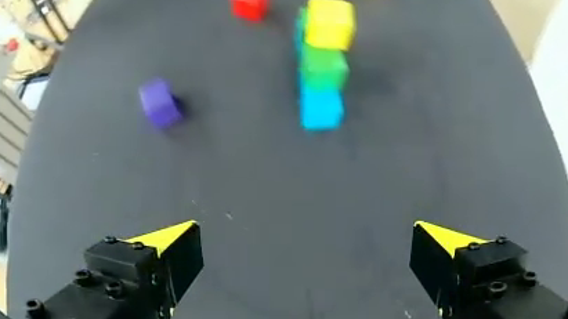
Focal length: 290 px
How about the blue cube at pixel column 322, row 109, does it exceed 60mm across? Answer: no
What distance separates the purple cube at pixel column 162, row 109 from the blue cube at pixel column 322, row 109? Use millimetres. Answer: about 142mm
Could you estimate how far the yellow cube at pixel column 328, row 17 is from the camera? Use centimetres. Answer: about 21.5cm
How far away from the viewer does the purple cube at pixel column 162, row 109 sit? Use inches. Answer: about 9.2in
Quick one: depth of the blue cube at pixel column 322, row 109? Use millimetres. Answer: about 248mm
